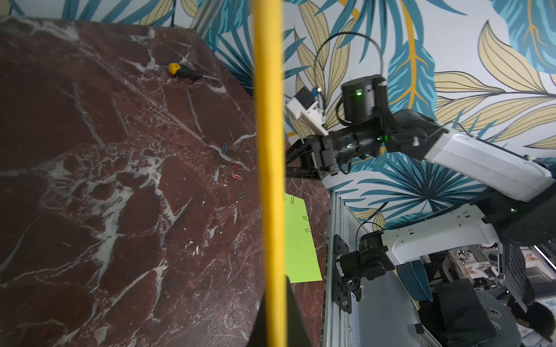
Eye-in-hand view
Q: Check the photo: how much farther is the surface at (x=198, y=61) than the surface at (x=76, y=109)?
A: 275 mm
Q: Check the photo: how much farther is the surface at (x=360, y=70) than the surface at (x=232, y=282)?
A: 265 mm
Q: Relative to the camera, is the surface at (x=302, y=61) farther off than the surface at (x=217, y=146)? Return a boolean.
A: True
Q: what depth is the surface at (x=90, y=65) at
A: 317 mm
